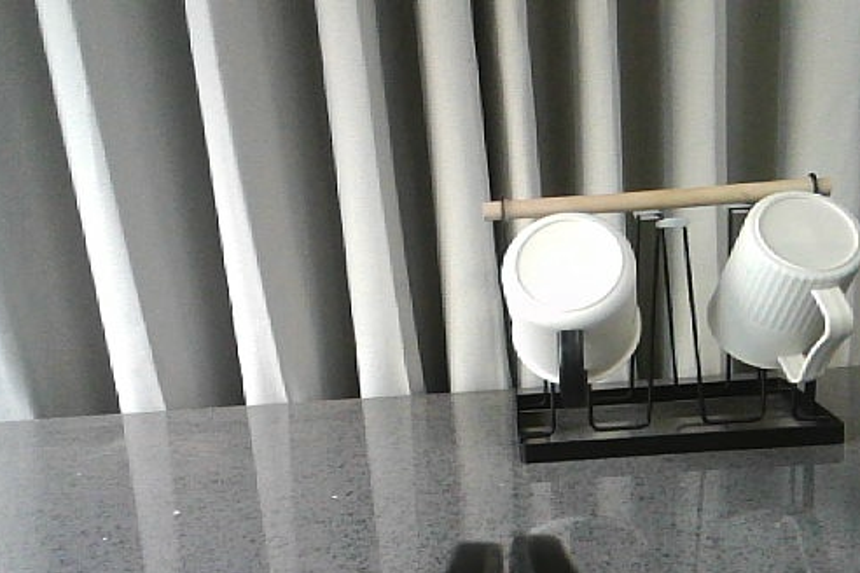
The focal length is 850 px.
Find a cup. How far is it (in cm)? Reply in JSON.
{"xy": [780, 315], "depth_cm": 55.1}
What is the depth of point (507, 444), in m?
0.640
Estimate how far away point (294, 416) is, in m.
0.745
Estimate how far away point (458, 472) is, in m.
0.592
